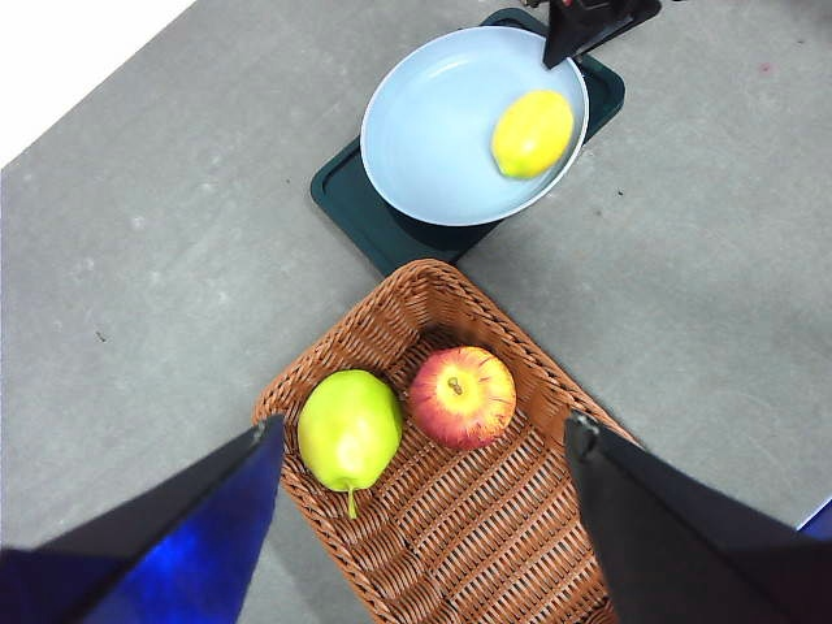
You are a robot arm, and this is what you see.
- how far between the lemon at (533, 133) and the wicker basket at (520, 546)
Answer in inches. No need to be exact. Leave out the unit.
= 13
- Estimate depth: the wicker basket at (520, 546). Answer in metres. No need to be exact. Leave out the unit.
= 0.42
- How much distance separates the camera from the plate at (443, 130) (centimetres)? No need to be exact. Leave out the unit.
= 56
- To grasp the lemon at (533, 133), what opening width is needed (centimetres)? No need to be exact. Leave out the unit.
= 8
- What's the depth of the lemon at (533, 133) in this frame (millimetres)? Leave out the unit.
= 486
